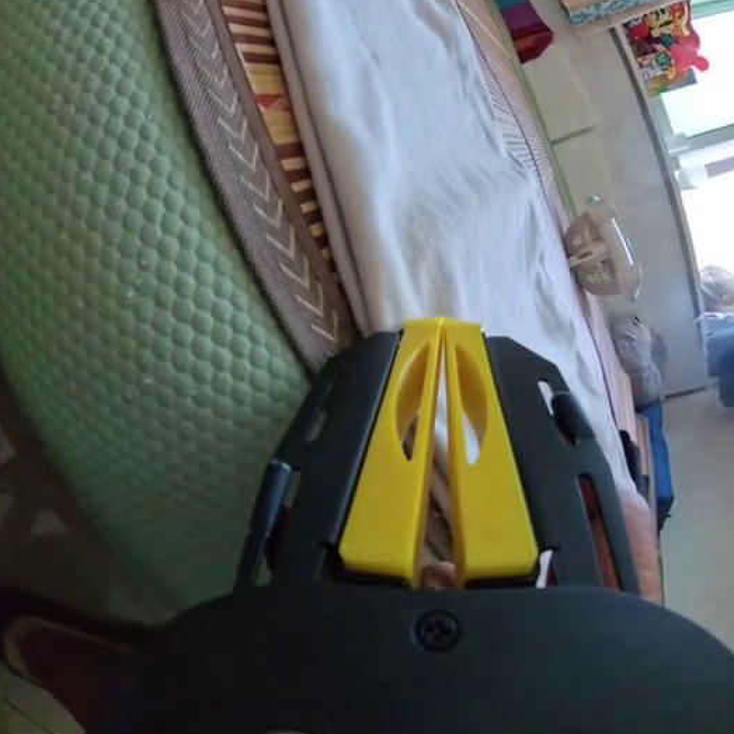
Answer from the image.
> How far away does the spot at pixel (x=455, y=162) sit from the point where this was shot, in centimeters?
That's 29.4 cm.
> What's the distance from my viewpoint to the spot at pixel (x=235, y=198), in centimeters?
15.4 cm from the camera.
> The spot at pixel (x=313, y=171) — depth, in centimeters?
The spot at pixel (x=313, y=171) sits about 18.5 cm away.
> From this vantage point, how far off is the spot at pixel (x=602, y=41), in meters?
Roughly 1.357 m from the viewpoint.
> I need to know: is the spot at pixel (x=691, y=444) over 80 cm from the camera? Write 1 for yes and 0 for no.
1
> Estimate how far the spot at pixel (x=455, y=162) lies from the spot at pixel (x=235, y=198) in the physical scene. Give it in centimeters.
That's roughly 21.5 cm.
